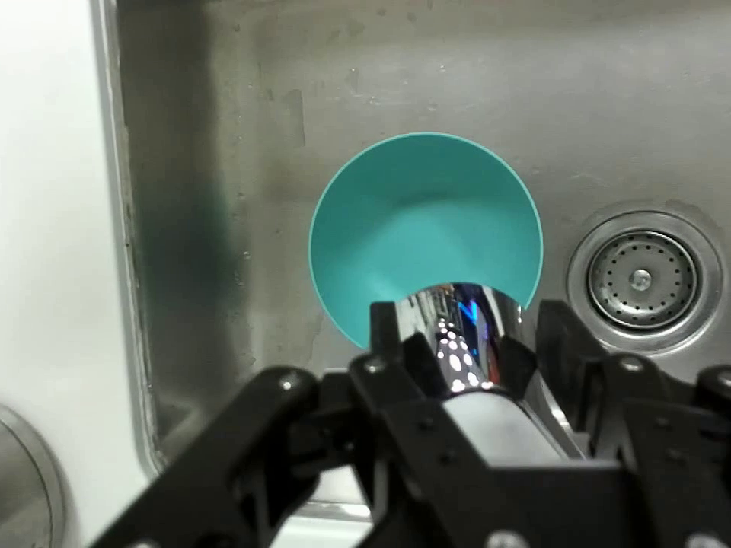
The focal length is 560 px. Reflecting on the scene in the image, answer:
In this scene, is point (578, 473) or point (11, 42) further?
point (11, 42)

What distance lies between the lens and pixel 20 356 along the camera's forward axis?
393 mm

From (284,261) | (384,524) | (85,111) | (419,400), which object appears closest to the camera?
(384,524)

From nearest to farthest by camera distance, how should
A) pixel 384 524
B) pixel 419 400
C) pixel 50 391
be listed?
pixel 384 524 → pixel 419 400 → pixel 50 391

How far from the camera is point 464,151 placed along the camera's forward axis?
39.7 cm

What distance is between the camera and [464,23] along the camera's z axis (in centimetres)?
44.0

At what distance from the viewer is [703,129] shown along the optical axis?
0.418 m

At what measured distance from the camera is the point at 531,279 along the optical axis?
39.7 cm

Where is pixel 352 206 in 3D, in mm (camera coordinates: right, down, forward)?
(-10, -53, 436)

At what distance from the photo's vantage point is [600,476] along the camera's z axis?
0.093 meters

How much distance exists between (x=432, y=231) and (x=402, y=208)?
31 mm

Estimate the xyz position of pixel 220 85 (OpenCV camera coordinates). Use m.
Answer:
(-0.122, -0.159, 0.471)

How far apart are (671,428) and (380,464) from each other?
2.02 inches

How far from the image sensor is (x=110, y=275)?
14.78 inches

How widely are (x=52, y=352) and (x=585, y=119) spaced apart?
0.428 meters

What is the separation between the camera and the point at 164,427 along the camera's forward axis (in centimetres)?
40.7

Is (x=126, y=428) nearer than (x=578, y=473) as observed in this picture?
No

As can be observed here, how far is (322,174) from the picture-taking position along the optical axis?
1.566ft

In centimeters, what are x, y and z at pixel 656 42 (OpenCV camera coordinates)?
(21.6, -17.2, 41.6)

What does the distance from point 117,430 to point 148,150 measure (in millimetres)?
199

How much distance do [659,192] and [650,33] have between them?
0.387 feet

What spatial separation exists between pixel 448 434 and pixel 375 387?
0.025 metres

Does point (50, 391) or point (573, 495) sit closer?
point (573, 495)
